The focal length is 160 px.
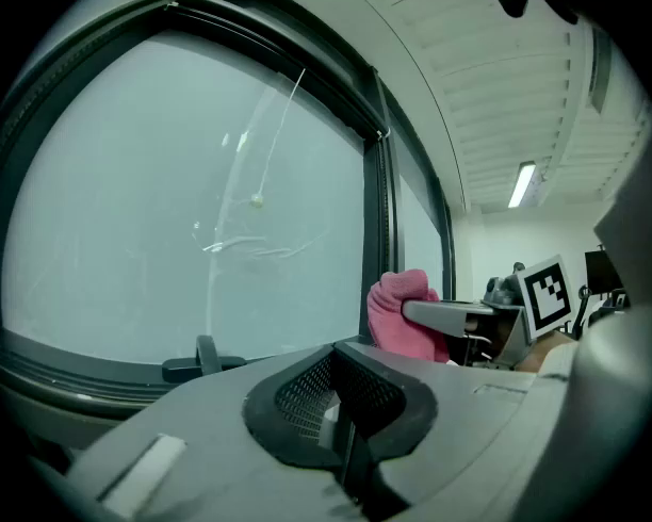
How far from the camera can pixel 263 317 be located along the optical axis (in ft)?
0.87

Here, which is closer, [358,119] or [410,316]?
[410,316]

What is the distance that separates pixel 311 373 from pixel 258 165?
33.5 cm

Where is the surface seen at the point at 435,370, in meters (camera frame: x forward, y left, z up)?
(0.062, -0.054, -0.055)

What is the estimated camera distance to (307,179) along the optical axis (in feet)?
1.15

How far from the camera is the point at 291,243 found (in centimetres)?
31.5

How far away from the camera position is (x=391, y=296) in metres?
0.18

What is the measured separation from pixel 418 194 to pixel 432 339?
1.33 metres

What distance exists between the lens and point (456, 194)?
209.7 centimetres

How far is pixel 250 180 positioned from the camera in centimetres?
26.0

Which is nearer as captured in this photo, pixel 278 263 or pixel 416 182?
pixel 278 263

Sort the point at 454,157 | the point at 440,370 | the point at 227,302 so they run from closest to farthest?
the point at 440,370 < the point at 227,302 < the point at 454,157

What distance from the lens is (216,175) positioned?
218 millimetres

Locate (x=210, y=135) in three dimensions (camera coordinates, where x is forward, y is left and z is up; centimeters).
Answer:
(20.3, 20.5, 22.2)

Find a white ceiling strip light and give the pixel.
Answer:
(523,184)

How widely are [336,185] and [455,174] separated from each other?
2399 mm

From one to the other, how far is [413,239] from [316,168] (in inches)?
30.90

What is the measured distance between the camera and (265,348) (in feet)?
0.86
